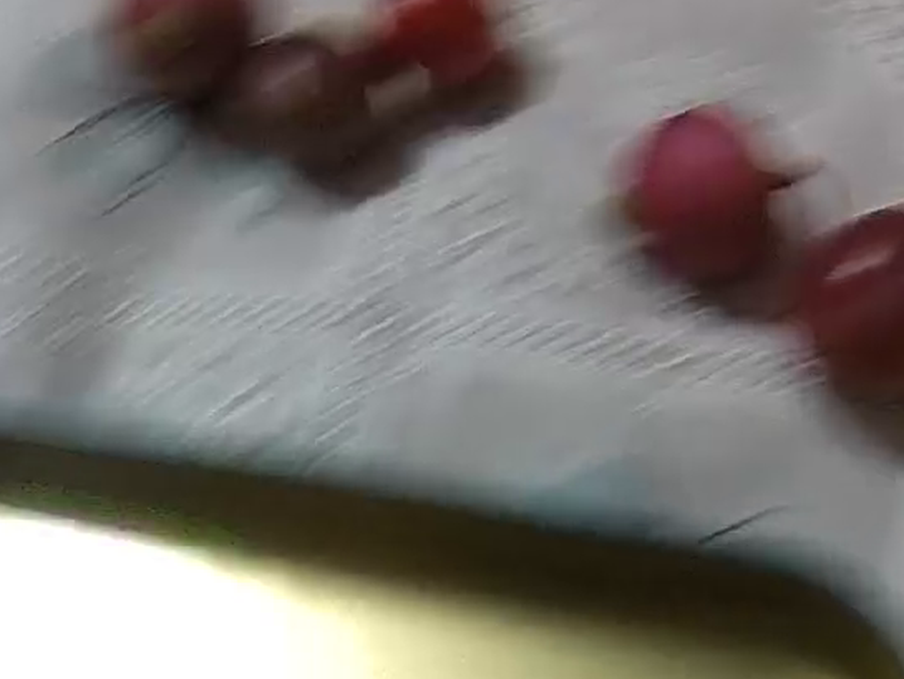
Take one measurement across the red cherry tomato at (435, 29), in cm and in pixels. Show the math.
Physical span: about 2.6 cm
Endpoints: (388, 53), (488, 3)
Span in pixels = sqrt((488 - 388)^2 + (53 - 3)^2) = 112 px
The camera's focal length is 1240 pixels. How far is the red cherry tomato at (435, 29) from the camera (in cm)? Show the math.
Distance = focal length * physical span / span in pixels = 1240 * 2.6 / 112 = 28.8 cm
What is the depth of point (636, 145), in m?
0.274
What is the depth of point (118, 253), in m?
0.289
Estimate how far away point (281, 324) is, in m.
0.274
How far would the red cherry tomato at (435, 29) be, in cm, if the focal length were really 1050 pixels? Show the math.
Distance = focal length * physical span / span in pixels = 1050 * 2.6 / 112 = 24.4 cm
